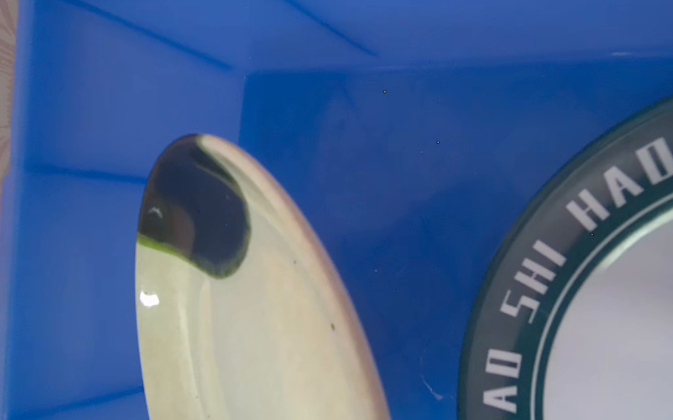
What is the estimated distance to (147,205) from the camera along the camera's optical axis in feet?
0.551

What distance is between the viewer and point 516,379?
130 millimetres

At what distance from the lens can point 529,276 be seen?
12.8 centimetres

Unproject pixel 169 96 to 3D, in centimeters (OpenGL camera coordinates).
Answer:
(-7.7, 5.0, -22.7)

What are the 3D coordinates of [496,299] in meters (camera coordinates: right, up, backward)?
(0.050, -0.026, -0.130)

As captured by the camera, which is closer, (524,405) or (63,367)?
(524,405)

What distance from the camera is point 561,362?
0.125 m

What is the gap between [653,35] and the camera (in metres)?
0.117

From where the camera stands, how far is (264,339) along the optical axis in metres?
0.142

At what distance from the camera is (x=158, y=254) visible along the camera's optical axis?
17.6cm

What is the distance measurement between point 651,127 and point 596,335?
0.057 metres

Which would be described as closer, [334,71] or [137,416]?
[334,71]

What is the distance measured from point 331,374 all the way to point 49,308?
0.480ft

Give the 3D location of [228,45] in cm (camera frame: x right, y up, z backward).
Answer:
(-4.5, 6.7, -20.8)

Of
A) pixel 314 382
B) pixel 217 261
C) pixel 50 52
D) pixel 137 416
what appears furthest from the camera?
pixel 137 416

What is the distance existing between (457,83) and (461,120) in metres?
0.013

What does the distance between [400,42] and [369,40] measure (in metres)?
0.011

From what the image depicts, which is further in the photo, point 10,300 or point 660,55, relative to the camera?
point 10,300

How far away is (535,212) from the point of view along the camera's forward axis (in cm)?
12.4

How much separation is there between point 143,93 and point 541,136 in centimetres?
17.5

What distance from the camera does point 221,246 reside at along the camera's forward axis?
5.98 inches

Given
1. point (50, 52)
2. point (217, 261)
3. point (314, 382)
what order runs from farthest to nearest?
point (50, 52) > point (217, 261) > point (314, 382)
